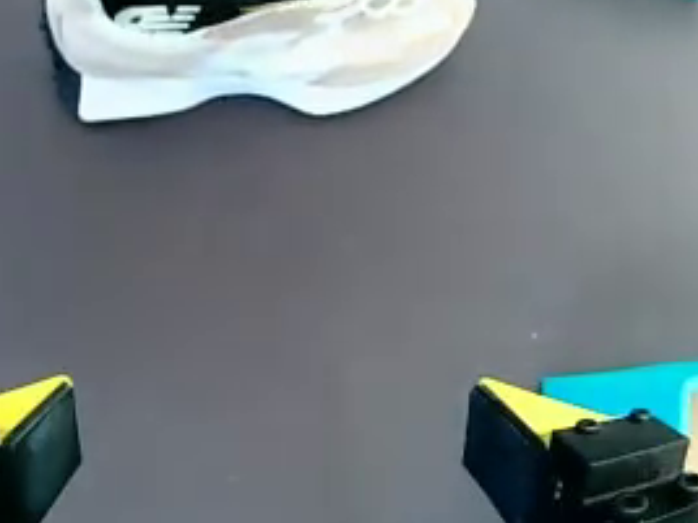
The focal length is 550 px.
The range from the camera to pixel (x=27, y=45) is 313 mm.
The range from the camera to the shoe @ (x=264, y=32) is 272 mm.
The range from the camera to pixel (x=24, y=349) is 292 mm.
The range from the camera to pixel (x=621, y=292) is 411 mm.
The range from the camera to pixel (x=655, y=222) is 433 mm.
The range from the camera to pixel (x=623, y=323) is 408 mm.
